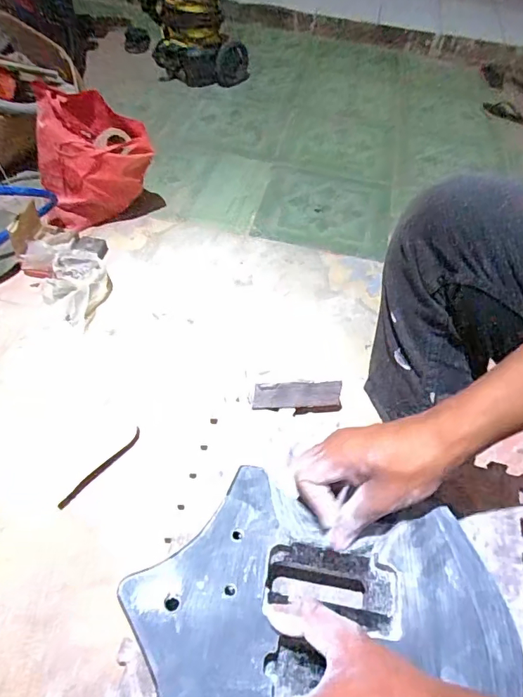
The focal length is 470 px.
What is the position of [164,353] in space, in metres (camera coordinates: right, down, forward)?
(-0.213, 0.012, 1.033)

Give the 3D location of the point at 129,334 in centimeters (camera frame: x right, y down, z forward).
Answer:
(-29.5, -3.2, 104.9)

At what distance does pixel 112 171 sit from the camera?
3.739 ft

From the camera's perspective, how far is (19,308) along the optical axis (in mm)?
1066

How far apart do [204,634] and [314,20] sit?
2.321 meters

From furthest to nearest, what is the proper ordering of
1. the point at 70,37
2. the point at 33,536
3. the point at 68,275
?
the point at 70,37 > the point at 68,275 > the point at 33,536

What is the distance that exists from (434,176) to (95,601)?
61.36 inches

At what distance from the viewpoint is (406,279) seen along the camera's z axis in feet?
1.497

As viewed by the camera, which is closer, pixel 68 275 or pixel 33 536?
pixel 33 536

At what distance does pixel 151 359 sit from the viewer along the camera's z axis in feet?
3.352

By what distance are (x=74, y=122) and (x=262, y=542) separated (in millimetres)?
1086

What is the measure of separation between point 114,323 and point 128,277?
0.456ft

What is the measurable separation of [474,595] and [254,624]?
162 millimetres

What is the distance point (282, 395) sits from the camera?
464 mm

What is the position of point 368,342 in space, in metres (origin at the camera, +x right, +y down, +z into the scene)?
(0.252, -0.014, 1.105)

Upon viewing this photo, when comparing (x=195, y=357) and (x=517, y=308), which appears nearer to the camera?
(x=517, y=308)

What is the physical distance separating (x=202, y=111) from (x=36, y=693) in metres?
1.788

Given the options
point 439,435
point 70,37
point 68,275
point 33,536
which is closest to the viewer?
point 439,435

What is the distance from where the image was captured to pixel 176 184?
4.593 feet

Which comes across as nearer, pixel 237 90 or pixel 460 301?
pixel 460 301

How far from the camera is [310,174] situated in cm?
149.0

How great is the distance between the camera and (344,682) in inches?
11.16

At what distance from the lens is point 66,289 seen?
1022 millimetres
